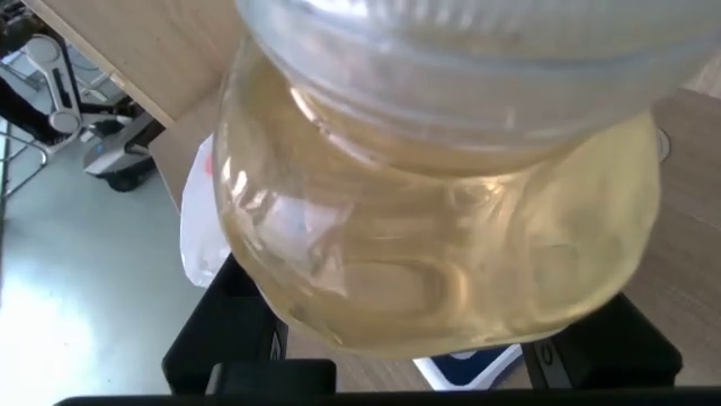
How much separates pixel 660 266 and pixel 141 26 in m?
0.720

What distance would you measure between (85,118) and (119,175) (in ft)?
1.008

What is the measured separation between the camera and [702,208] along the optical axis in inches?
11.45

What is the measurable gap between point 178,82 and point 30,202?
95.66 inches

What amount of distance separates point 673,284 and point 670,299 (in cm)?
1.2

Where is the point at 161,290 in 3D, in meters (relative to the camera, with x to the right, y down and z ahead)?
(-0.840, 0.379, 1.552)

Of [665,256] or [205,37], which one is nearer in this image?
[665,256]

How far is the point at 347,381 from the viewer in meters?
0.311

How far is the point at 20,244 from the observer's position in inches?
81.90

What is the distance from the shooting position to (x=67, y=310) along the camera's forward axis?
5.451 ft

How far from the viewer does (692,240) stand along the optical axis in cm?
28.1

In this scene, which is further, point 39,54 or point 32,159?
point 32,159

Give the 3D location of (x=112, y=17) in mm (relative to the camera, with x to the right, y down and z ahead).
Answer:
(-373, -275, 551)

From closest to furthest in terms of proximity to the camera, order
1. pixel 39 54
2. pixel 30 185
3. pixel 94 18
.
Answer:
1. pixel 94 18
2. pixel 39 54
3. pixel 30 185

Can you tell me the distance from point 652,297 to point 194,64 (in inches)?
27.64

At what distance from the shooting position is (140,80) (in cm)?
62.0

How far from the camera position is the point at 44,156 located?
2544 millimetres

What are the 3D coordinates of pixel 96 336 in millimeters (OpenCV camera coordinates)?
(-1100, 567, 1523)

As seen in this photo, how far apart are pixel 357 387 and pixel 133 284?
1.666 meters

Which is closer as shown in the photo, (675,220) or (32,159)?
(675,220)

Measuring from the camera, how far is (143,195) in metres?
1.948

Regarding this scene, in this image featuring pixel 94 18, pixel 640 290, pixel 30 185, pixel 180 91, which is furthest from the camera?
pixel 30 185

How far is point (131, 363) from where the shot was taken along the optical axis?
4.580 ft
